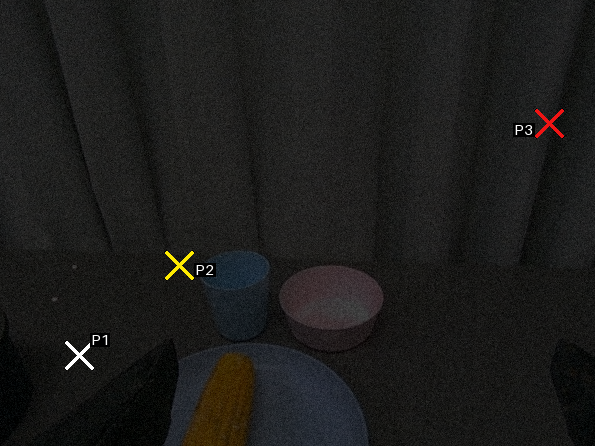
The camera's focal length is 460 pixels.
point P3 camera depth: 558 mm.
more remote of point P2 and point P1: Point P2.
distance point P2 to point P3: 535 mm.
